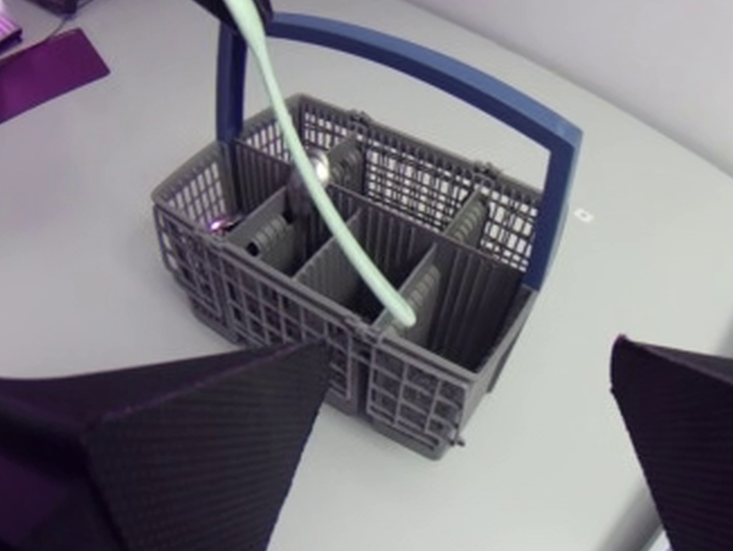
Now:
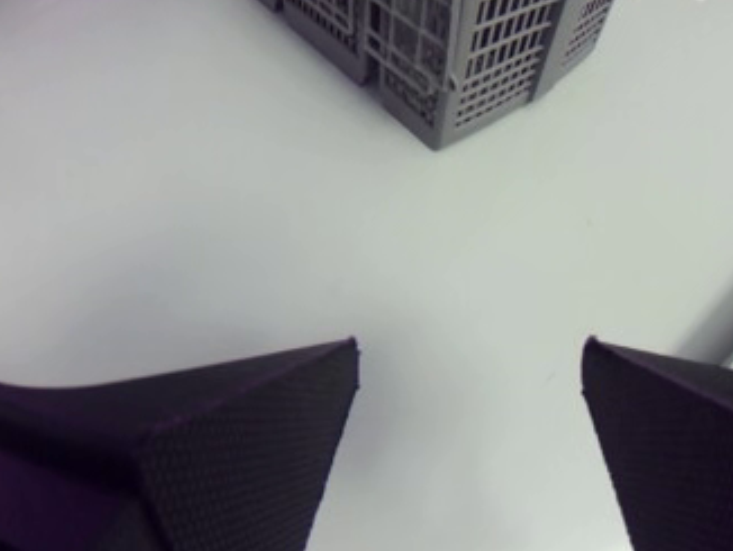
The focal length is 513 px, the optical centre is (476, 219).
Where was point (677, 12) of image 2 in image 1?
[568, 243]
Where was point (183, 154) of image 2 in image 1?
hidden
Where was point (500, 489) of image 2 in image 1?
out of view
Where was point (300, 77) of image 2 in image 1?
hidden
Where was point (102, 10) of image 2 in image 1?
[55, 288]
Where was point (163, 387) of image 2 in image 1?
on the gripper
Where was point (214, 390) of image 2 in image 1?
on the gripper
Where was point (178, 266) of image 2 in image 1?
out of view
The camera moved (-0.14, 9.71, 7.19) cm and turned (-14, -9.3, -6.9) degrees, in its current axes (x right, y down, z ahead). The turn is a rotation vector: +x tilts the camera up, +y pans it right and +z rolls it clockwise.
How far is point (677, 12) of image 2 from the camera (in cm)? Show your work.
Match in image 1: (568, 243)
Lens distortion: too large to triangulate
Depth by eye ≈ 38.0 cm
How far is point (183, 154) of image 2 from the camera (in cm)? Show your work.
Match in image 1: hidden, so can't triangulate
Depth by eye ≈ 23.7 cm
